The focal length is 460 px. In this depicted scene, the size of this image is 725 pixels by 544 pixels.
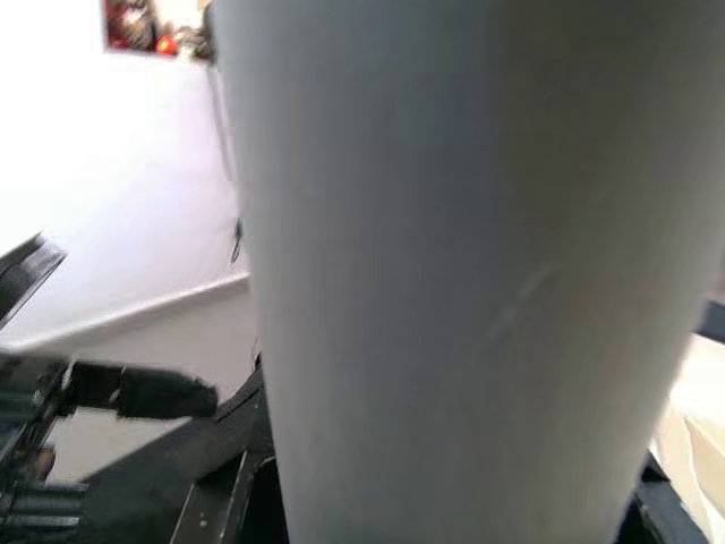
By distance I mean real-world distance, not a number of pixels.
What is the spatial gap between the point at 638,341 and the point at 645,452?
0.03 meters

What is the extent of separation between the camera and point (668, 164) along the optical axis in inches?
1.61

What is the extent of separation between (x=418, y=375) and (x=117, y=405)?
0.738 ft

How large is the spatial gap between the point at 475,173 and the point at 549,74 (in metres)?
0.01

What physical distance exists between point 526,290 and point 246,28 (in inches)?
1.46

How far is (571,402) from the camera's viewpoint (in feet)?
0.16

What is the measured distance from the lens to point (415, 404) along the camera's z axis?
51mm

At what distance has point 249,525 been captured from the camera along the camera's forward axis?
0.200 feet

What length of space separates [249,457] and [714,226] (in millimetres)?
64

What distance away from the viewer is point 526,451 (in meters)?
0.05

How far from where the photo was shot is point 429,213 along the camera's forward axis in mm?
43

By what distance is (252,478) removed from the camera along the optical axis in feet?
0.21

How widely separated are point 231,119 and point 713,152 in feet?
0.16

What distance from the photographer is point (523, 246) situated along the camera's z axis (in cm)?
4.2

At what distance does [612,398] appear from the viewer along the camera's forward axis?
5.2 centimetres

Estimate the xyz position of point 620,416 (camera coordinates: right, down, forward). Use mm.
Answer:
(31, 18, 54)

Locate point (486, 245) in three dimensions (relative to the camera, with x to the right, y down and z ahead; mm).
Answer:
(12, -2, 43)

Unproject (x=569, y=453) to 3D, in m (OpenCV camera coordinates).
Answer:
(0.024, 0.022, 0.054)
